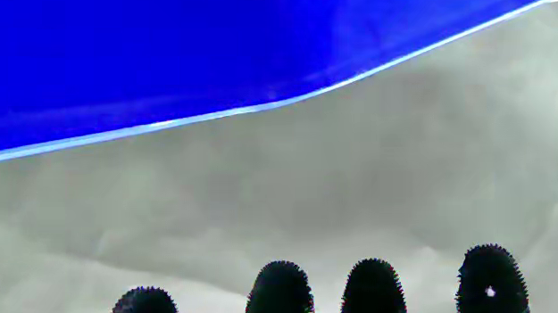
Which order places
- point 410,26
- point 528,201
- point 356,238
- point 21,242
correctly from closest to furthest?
point 410,26
point 21,242
point 356,238
point 528,201

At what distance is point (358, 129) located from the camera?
63.3 centimetres

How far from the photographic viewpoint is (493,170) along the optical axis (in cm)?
66.6

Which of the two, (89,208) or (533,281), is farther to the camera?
(533,281)

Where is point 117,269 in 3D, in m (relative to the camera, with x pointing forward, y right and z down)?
(0.547, -0.167, 0.122)

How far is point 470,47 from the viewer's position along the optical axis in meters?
0.694

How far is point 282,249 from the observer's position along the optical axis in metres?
0.583

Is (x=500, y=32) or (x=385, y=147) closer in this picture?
(x=385, y=147)

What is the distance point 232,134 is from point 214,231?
4.59 inches

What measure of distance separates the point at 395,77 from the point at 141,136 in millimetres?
327

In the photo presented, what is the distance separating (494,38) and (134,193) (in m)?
0.539

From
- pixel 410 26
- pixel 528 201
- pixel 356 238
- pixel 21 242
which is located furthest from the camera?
pixel 528 201

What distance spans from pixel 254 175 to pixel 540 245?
17.06 inches

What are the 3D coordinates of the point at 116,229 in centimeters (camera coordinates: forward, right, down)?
(55.4, -16.8, 8.0)

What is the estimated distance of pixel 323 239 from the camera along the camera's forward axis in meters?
0.594

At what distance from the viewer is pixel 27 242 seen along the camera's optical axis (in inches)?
21.12

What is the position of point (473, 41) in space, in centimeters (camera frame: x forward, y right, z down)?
(69.8, 28.5, -17.0)

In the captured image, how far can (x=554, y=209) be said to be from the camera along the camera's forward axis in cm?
68.0

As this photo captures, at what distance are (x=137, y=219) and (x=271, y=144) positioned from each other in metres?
0.172

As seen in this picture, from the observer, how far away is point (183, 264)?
1.836 ft

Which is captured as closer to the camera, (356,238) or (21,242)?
(21,242)

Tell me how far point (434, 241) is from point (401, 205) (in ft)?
0.224

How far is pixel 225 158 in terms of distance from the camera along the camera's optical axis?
593 mm
